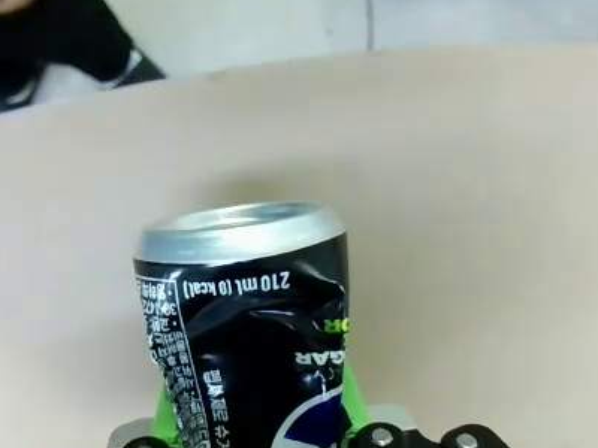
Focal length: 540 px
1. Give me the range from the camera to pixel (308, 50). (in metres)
Roughly 1.068 metres from the viewpoint.
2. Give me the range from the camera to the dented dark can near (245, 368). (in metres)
Roughly 0.107 metres from the viewpoint.
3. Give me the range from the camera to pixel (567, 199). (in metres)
Roughly 0.209 metres from the viewpoint.
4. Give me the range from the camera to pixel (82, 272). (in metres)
Roughly 0.196 metres from the viewpoint.
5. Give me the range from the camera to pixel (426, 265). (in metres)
Roughly 0.206 metres from the viewpoint.
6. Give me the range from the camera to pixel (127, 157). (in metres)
Roughly 0.194 metres from the viewpoint.
